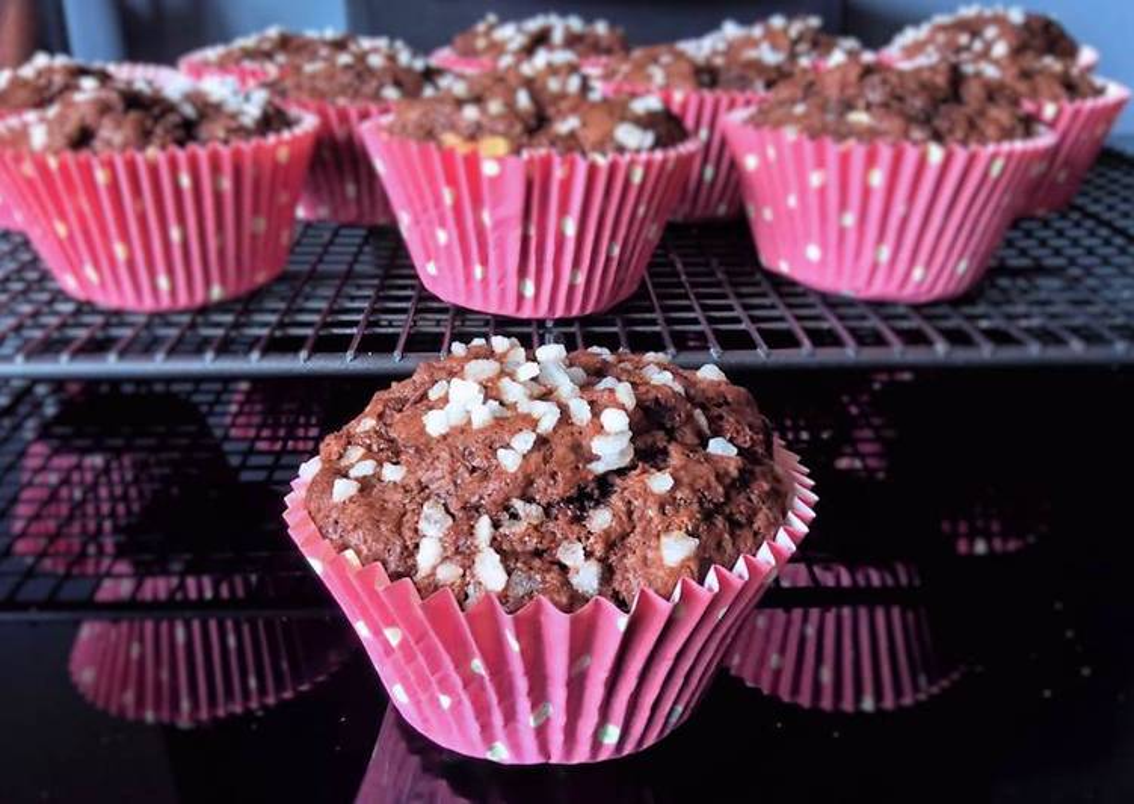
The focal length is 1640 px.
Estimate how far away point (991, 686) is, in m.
0.265
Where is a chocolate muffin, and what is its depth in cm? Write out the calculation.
Pixel: (551, 478)
Edge pixels: (302, 473), (778, 473)
Apparent span = 778 − 302 = 476 px
Real span ≈ 6.6 cm
Distance = focal length × real span / apparent span = 1640 × 6.6 / 476 = 22.7 cm
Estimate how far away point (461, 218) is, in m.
0.300
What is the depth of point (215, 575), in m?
0.290
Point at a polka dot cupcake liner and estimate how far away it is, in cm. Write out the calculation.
Pixel: (548, 650)
Edge pixels: (372, 659), (730, 641)
Apparent span = √((730 − 372)² + (659 − 641)²) = 358 px
Real span ≈ 5.0 cm
Distance = focal length × real span / apparent span = 1640 × 5.0 / 358 = 22.9 cm
